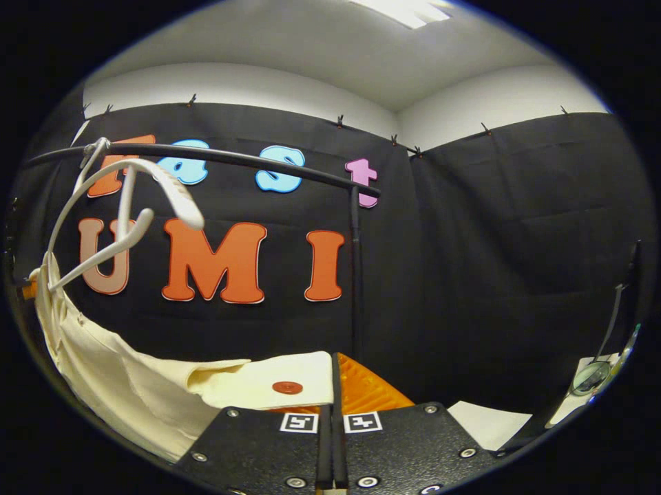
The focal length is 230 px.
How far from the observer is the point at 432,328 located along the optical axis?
1056 mm

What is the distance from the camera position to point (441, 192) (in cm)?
116.2

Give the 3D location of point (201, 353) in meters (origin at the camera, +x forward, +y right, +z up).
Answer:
(0.629, -0.485, -0.451)

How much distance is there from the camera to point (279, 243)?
2.676ft

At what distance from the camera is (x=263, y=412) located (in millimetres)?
65

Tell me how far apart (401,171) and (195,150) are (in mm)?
1248

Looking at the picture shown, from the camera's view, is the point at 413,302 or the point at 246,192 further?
the point at 413,302

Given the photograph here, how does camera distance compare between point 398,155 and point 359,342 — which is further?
point 398,155

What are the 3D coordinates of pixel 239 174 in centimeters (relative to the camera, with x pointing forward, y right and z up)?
(75.6, -35.1, 32.4)

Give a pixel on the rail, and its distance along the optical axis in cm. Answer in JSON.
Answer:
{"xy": [208, 156], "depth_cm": 22.1}

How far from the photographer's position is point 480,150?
0.95 meters

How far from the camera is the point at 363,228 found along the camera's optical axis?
1.01m

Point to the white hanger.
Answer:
(126,206)

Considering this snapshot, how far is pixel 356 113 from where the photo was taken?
2.06m

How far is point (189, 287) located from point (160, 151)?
62.5 centimetres

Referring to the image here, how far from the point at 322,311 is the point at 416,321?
0.60 metres

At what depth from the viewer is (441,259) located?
110.3 cm

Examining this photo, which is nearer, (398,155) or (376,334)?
(376,334)

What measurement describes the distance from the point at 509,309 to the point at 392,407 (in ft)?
3.53
